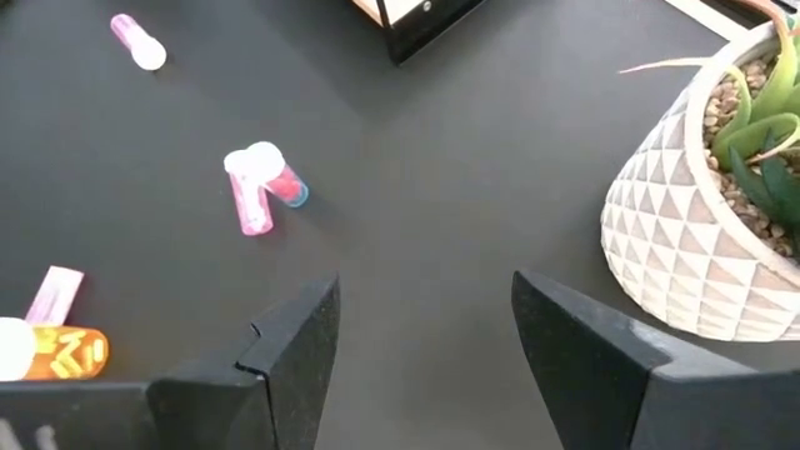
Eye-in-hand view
How is the pink bottle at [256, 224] positioned relative to the camera? Give its x, y, z in inches, where the axes are x right, y down, z forward. Answer: (-4.1, 0.0, 12.0)
